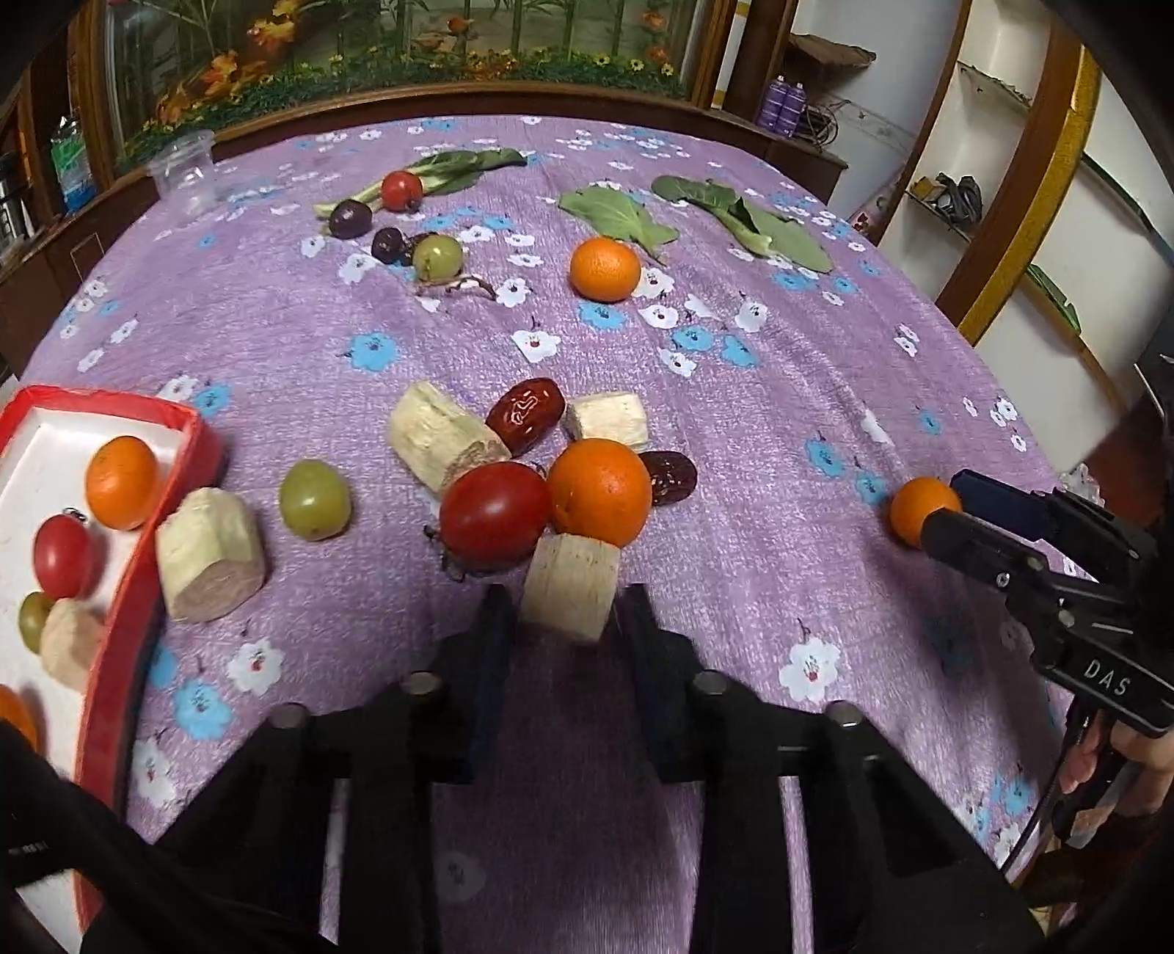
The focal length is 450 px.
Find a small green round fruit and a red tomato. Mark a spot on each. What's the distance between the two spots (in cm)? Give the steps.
Small green round fruit: at (438, 260), depth ≈ 20.3 cm
Red tomato: at (495, 514), depth ≈ 11.9 cm
Offset across the image ≈ 12.9 cm
Depth offset = 20.3 - 11.9 = 8.4 cm
Straight-line distance = √(offset across the image² + depth offset²) = √(12.9² + 8.4²) = 15.4 cm
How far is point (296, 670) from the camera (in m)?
0.108
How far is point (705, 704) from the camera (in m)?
0.072
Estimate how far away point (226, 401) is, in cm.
15.9
